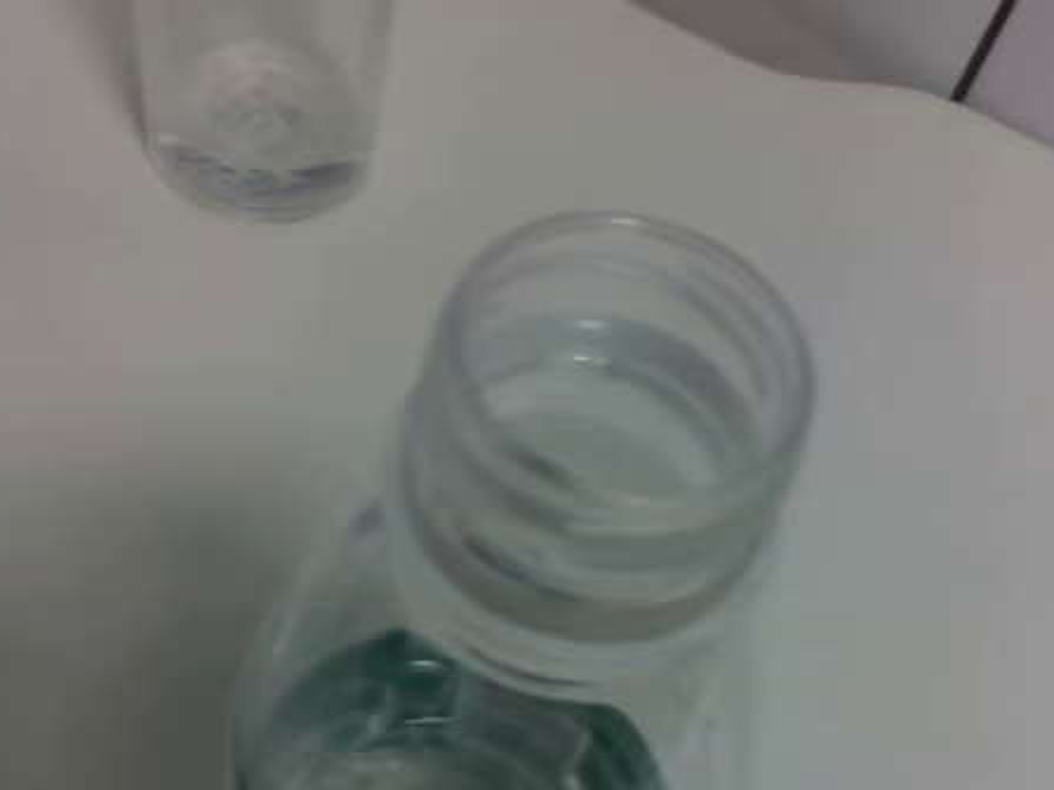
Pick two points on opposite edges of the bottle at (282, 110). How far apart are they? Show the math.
True size ≈ 5.1 cm
Edge pixels: (144, 110), (375, 110)
Size in the image = 375 - 144 = 231 px
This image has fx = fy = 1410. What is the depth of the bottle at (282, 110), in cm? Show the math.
Distance = focal length · true size / size in the image = 1410 · 5.1 / 231 = 31.1 cm
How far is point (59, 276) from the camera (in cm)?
30.9
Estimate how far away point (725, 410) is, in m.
0.33
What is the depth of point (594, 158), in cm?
36.9
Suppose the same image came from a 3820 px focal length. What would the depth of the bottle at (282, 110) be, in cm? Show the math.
Distance = focal length · true size / size in the image = 3820 · 5.1 / 231 = 84.3 cm
